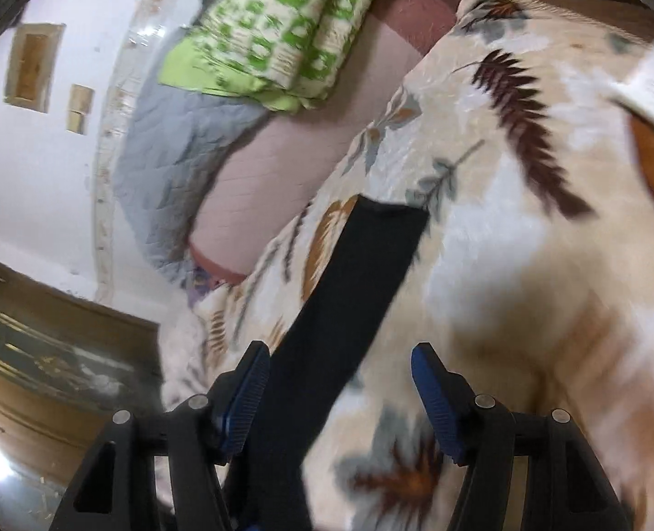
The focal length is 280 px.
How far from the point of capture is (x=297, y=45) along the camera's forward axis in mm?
257

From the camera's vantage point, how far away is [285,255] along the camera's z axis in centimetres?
46.9

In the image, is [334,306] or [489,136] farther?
[334,306]

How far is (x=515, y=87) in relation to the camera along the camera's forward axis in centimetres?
16.6

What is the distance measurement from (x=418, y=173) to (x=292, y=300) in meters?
0.238

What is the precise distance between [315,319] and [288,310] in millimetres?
87

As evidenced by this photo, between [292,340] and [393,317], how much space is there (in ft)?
0.551

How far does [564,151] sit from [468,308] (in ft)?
0.425

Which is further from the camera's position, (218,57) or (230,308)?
(230,308)

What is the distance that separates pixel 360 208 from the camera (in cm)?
31.2

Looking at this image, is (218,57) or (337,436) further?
(218,57)

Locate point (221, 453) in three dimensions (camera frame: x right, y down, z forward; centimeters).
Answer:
(-3.0, 5.1, 6.1)

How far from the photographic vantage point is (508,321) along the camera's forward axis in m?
0.139

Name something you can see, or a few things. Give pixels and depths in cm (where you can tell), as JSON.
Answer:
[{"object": "pink sheet", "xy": [281, 165], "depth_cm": 45.9}, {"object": "folded green-and-white patterned cloth", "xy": [281, 28]}, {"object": "grey quilt", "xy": [180, 142], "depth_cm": 41.9}]

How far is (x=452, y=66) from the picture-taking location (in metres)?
0.242

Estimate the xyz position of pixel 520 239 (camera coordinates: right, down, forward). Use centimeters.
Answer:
(12.1, -1.7, 14.6)

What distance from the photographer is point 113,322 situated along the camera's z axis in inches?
44.44

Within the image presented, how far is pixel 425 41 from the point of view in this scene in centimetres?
29.2
